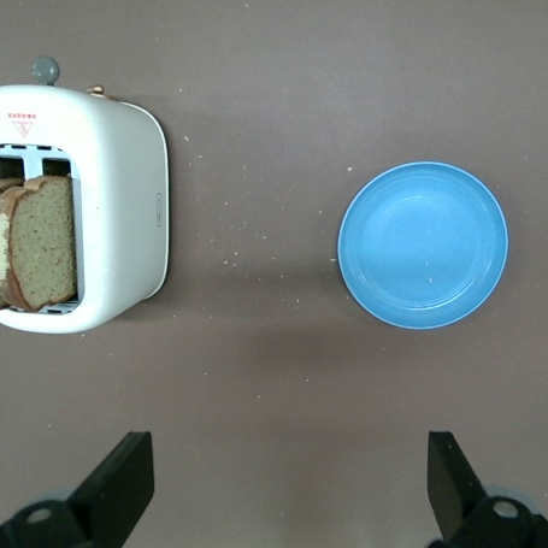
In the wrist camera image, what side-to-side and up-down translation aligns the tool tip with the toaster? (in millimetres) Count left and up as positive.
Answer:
[240, 154]
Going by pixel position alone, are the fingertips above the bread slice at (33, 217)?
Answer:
no
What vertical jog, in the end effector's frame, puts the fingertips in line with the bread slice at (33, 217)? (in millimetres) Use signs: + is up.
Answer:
81
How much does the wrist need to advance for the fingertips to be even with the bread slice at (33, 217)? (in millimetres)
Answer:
210
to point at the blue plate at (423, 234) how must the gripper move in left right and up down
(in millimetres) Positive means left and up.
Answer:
[-131, 63]
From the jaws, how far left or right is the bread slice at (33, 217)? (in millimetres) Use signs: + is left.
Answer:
219
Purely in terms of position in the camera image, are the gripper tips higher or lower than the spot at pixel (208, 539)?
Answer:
higher
